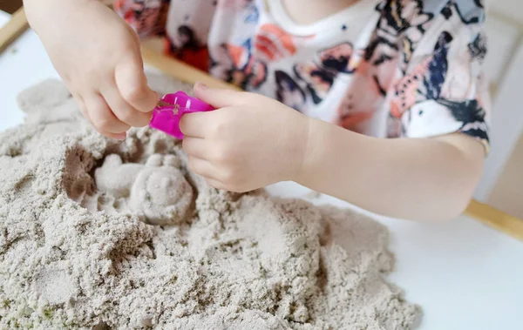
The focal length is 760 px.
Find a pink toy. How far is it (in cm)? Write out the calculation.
Position in the image: (175, 112)
Edges: (149, 125), (199, 99)
Size in pixels = sqrt((199 - 149)^2 + (125 - 99)^2) = 56 px
Actual size: about 3.6 cm
Distance = focal length * actual size / size in pixels = 760 * 3.6 / 56 = 48.9 cm
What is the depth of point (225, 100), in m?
0.50
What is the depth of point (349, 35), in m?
0.62
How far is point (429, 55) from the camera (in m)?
0.59
